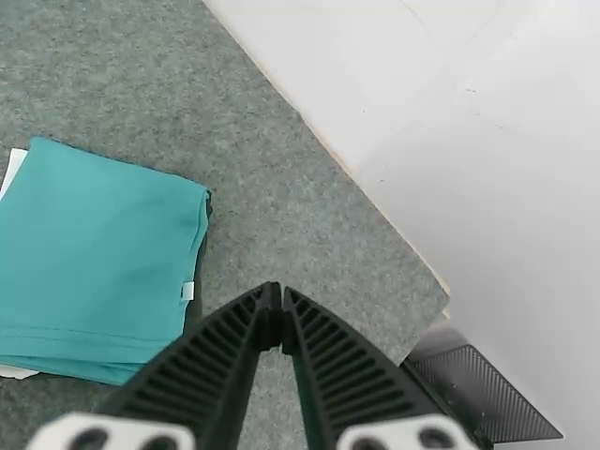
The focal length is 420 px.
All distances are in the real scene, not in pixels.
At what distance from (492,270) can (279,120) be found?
532 mm

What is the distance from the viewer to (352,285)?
1.523 ft

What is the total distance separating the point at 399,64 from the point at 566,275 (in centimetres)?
45.5

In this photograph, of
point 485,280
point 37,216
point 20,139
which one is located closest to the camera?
point 37,216

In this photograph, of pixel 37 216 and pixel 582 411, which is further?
pixel 582 411

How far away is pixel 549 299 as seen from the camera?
2.524 ft

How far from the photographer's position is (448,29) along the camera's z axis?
2.036 ft

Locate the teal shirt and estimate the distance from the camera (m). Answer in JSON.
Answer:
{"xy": [93, 252], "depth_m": 0.308}

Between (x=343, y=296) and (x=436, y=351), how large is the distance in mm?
700

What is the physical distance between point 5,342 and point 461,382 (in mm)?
1021

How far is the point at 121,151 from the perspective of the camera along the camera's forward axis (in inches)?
16.30

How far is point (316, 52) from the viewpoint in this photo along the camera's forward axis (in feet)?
2.408

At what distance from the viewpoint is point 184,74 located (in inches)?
19.14

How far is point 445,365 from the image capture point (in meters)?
1.058

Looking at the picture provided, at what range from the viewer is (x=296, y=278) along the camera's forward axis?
0.438m

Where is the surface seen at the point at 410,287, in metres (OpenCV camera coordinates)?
(0.118, 0.073, 0.497)

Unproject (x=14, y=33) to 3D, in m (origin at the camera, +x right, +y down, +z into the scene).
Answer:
(-0.294, -0.192, 0.418)

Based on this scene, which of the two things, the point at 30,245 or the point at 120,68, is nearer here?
the point at 30,245
